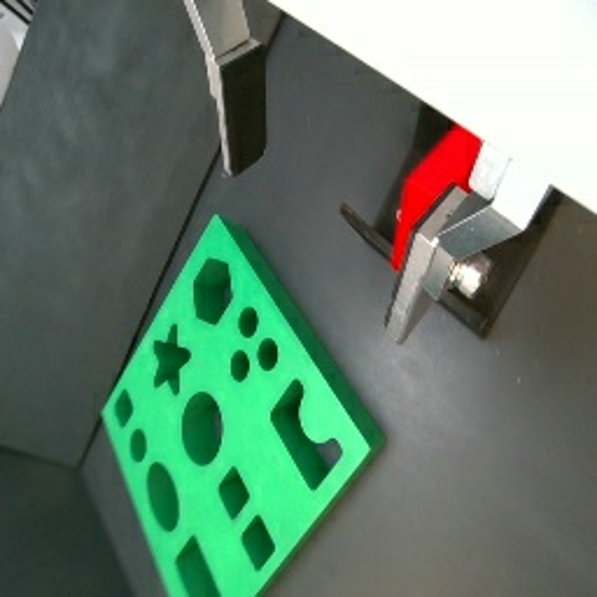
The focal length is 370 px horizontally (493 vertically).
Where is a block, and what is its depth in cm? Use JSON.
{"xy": [234, 430], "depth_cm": 33.7}
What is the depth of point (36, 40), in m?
0.377
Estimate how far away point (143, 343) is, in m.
0.406
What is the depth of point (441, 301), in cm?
26.2
